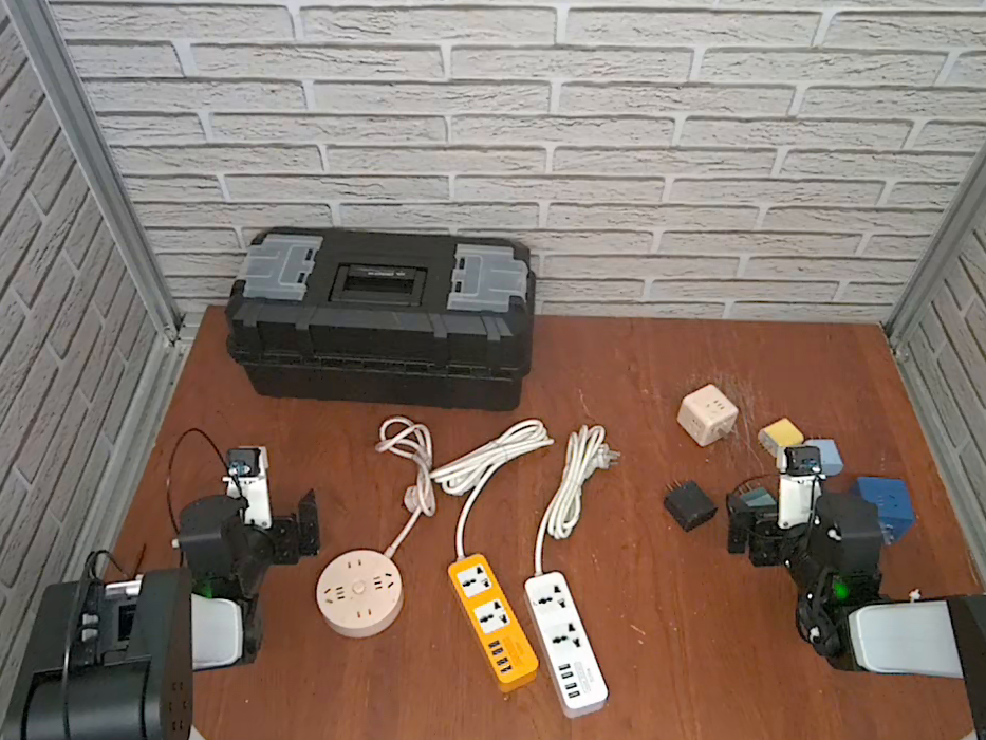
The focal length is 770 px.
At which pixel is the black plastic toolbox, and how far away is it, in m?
(372, 319), 1.000 m
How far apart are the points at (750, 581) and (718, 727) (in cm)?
18.6
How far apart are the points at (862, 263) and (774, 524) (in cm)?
54.2
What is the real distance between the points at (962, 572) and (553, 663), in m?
0.54
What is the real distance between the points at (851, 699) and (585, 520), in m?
0.36
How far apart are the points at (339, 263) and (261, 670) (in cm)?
53.3
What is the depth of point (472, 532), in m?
0.99
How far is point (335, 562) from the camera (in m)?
0.94
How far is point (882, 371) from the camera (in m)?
1.19
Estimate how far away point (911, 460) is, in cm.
107.7
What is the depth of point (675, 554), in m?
0.98
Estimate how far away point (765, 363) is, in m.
1.20
